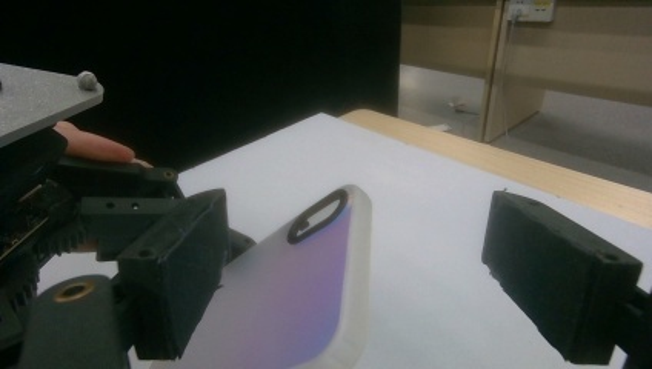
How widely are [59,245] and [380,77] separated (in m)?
1.387

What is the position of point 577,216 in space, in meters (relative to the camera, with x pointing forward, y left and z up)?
(0.321, -0.243, -0.030)

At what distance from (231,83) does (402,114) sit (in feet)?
4.741

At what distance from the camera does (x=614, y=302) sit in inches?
2.56

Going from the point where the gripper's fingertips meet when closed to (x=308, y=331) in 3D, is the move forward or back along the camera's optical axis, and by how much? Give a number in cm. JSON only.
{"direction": "back", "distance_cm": 2.4}

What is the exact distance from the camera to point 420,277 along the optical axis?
0.282m

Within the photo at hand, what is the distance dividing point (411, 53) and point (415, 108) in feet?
1.513

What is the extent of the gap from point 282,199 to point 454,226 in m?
0.194

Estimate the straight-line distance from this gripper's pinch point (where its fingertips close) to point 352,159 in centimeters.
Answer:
35.1

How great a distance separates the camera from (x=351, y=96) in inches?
57.27

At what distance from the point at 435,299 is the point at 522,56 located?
1.519 metres

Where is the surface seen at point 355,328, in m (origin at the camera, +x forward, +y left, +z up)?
(0.083, -0.007, -0.036)

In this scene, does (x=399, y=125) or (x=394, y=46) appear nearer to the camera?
(x=399, y=125)

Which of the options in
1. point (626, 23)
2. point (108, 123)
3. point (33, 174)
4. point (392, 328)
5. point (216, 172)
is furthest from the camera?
point (626, 23)

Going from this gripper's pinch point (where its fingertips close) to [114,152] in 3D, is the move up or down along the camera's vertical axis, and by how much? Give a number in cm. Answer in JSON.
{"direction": "up", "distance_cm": 2.2}

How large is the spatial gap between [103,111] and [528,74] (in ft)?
5.121

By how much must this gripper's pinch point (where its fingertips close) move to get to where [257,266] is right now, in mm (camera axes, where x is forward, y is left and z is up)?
(32, 38, -29)

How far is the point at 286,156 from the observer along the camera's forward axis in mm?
487

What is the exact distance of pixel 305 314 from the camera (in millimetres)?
94

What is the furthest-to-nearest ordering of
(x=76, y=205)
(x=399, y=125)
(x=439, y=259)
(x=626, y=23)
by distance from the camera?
(x=626, y=23), (x=399, y=125), (x=439, y=259), (x=76, y=205)

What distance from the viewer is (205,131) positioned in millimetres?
887

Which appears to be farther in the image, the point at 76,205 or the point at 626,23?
the point at 626,23

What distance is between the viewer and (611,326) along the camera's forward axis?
6.7 centimetres

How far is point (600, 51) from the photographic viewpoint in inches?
47.93

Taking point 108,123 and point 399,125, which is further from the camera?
point 108,123

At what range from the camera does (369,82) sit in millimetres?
1417

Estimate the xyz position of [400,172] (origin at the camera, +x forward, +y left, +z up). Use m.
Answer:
(0.421, -0.094, 0.015)
